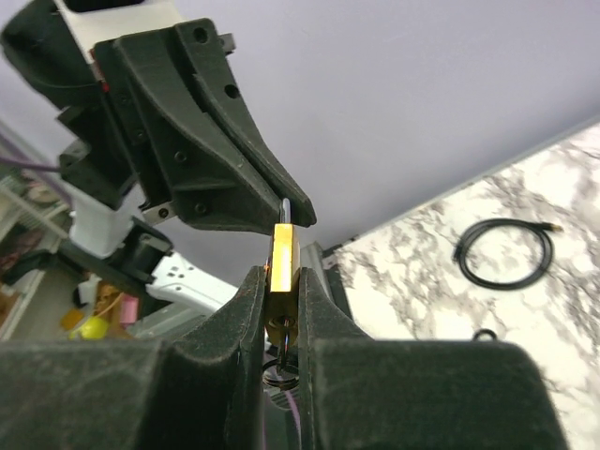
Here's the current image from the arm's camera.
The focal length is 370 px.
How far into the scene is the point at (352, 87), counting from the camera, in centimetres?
Roughly 62.8 centimetres
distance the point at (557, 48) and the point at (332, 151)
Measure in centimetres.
Roughly 43.1 centimetres
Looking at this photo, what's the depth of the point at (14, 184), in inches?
Roughly 83.7 inches
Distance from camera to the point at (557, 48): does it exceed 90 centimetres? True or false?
False
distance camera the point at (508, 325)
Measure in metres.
Roughly 0.518 metres
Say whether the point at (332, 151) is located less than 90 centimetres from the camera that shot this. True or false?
True
